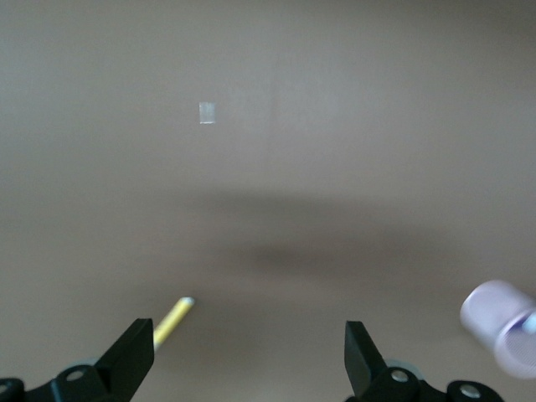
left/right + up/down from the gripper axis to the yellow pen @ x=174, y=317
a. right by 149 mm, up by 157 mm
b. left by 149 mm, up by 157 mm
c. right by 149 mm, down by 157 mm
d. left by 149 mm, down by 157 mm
d
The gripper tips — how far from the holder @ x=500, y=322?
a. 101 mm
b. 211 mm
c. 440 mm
c
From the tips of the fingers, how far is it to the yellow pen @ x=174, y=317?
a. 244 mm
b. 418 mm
b
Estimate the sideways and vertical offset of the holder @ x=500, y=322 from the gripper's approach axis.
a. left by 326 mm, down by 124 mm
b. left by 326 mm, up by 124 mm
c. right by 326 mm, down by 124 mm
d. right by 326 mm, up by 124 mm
c
